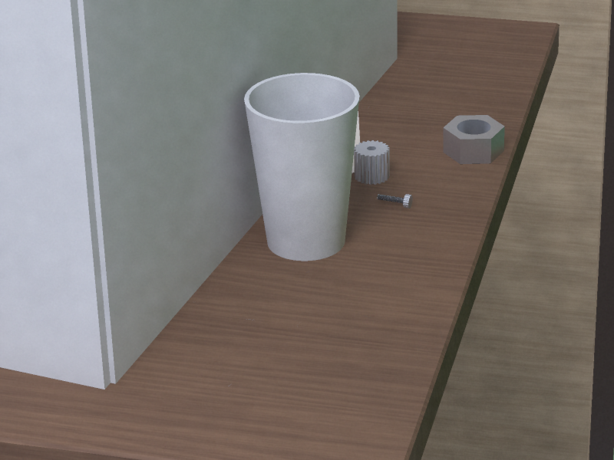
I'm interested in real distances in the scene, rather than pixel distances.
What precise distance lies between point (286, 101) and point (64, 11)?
282 mm

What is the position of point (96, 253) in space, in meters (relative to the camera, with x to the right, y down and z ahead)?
(-0.123, 0.014, 1.207)

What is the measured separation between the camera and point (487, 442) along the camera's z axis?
231.7 centimetres

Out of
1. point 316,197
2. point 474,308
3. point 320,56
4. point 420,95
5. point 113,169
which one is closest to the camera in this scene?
point 113,169

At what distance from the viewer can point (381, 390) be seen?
1.241m

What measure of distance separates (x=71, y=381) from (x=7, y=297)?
0.065 meters

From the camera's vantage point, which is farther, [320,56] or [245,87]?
[320,56]

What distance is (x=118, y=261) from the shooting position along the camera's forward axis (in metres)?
1.229

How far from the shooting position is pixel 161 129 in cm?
125.5

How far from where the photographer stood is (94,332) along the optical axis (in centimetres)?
123.1

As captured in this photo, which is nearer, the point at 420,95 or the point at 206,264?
the point at 206,264

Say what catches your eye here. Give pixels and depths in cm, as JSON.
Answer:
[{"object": "cup", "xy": [303, 160], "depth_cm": 133.2}, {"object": "nut", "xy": [473, 139], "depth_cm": 148.3}]

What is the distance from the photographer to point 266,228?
1.384m

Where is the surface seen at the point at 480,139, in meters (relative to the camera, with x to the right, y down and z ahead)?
(0.124, -0.065, 1.483)

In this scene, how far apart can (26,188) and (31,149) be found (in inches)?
1.05

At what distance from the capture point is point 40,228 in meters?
1.209

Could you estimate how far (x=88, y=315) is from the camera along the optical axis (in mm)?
1226

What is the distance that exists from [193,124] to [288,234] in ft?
0.373
